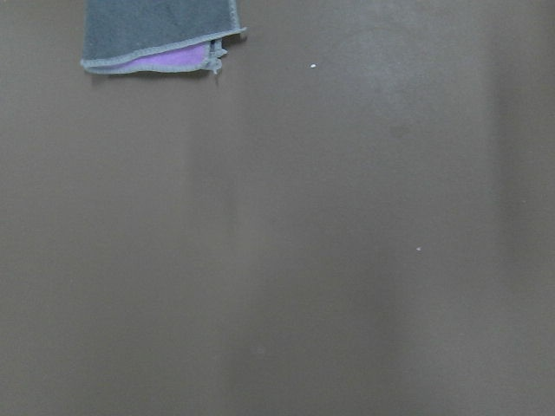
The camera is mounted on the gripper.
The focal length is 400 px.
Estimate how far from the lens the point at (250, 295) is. 302 millimetres
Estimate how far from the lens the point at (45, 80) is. 349 millimetres
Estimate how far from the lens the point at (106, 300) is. 324 millimetres
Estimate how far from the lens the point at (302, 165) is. 300 millimetres
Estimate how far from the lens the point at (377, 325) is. 282 millimetres
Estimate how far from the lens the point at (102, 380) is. 320 millimetres
